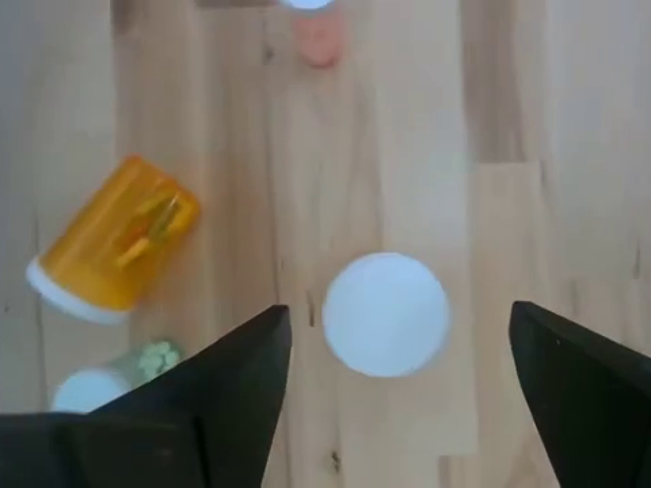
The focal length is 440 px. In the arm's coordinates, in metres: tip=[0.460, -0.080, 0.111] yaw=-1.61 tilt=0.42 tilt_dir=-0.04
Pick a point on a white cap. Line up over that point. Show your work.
White cap: pixel (57, 296)
Spot straight below the gripper: (381, 305)
Gap right in the picture ≈ -0.131 m
Gap up in the picture ≈ 0.001 m
Picture right, in the arm's axes = (cos(yaw), sin(yaw)) = (cos(-1.61), sin(-1.61)) = (-0.039, -0.999)
Picture up, in the arm's axes = (-sin(yaw), cos(yaw)) = (0.999, -0.039)
Move = gap right × picture right + gap up × picture up = -0.131 × (-0.039, -0.999) + 0.001 × (0.999, -0.039) = (0.006, 0.131) m
Goal = tip + move = (0.460, -0.080) + (0.006, 0.131) = (0.466, 0.051) m
Distance to move = √(0.006² + 0.131²) = 0.131 m
Lined up before the move (within 0.02 m)? 0.131 ≥ 0.02, so no
